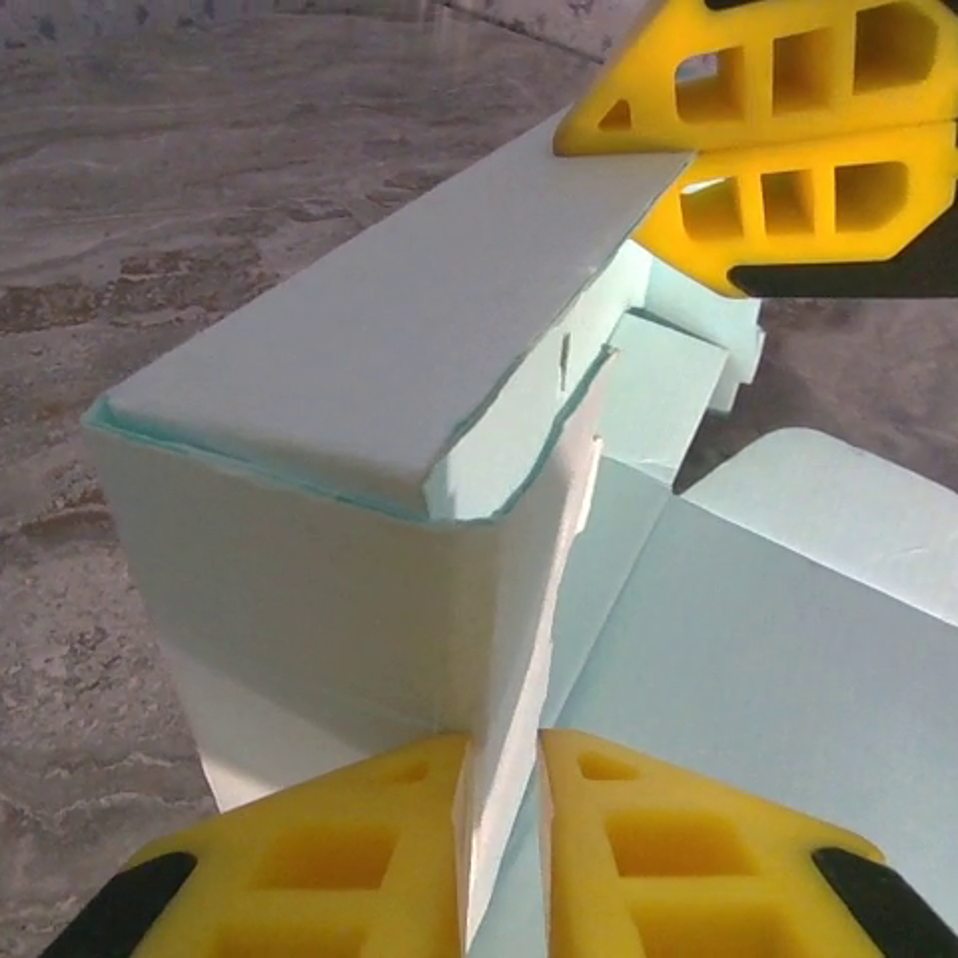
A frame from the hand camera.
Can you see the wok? No
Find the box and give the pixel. 360,382
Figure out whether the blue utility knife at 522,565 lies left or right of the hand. This photo doesn't show any blue utility knife.
